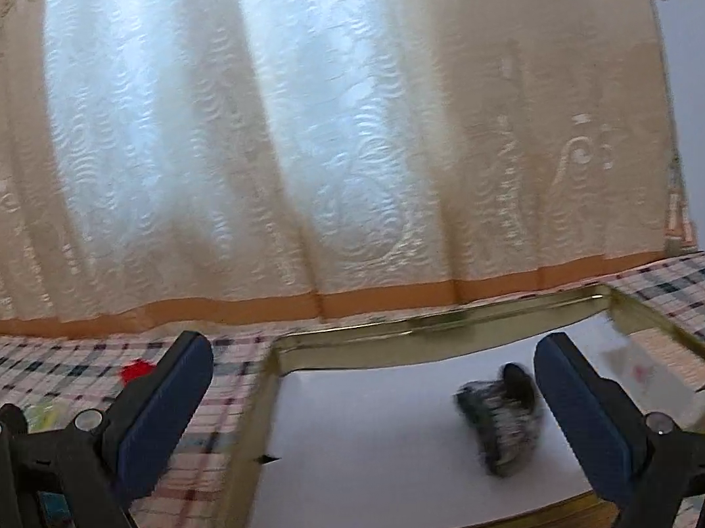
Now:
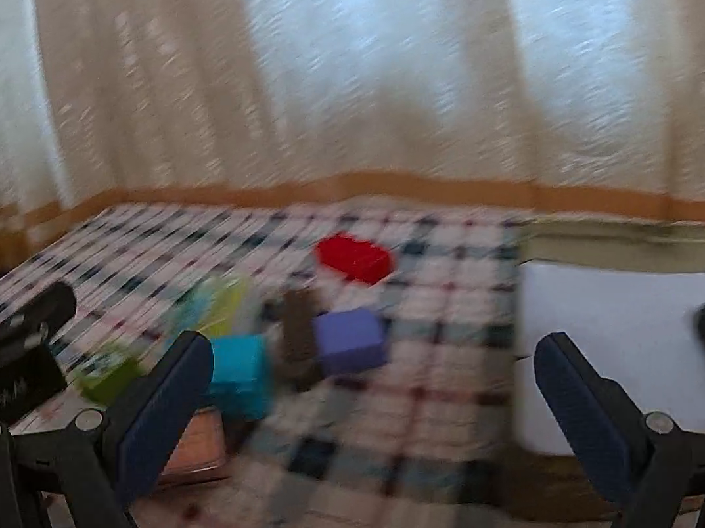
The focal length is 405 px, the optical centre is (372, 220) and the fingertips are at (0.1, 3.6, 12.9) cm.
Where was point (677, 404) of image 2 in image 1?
[436, 486]
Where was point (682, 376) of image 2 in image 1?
[443, 457]
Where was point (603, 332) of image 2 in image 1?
[360, 427]
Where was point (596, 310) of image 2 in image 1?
[356, 407]
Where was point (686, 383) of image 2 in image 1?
[448, 464]
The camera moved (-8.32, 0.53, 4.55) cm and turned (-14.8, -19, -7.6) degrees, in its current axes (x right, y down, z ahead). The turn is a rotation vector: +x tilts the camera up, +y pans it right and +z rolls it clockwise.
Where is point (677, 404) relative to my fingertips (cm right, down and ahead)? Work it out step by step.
Match in image 1: (436, 486)
Lens distortion: too large to triangulate
Depth by eye ≈ 15.4 cm
Right of the camera ≈ 16.4 cm
Down from the camera ≈ 9.9 cm
From the fingertips = (right, down, depth) - fingertips = (16.4, 9.9, 15.4) - (0.1, 3.6, 12.9) = (16.3, 6.3, 2.5) cm
Between the fingers? no
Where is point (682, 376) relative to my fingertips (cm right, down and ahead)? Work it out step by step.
Match in image 1: (443, 457)
Lens distortion: too large to triangulate
Depth by eye ≈ 17.0 cm
Right of the camera ≈ 18.0 cm
Down from the camera ≈ 9.1 cm
From the fingertips = (right, down, depth) - fingertips = (18.0, 9.1, 17.0) - (0.1, 3.6, 12.9) = (17.9, 5.5, 4.1) cm
Between the fingers? no
